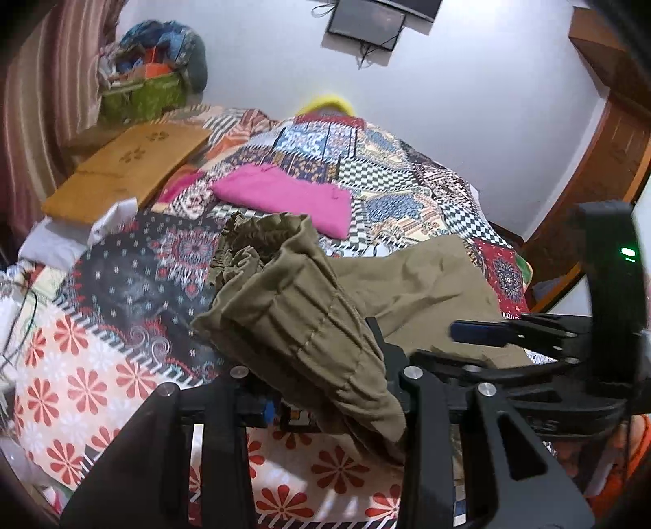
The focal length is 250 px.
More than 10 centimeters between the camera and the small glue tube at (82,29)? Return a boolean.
Not in frame.
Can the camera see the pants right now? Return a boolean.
True
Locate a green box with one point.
(142,97)
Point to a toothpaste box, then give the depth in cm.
Not in frame.
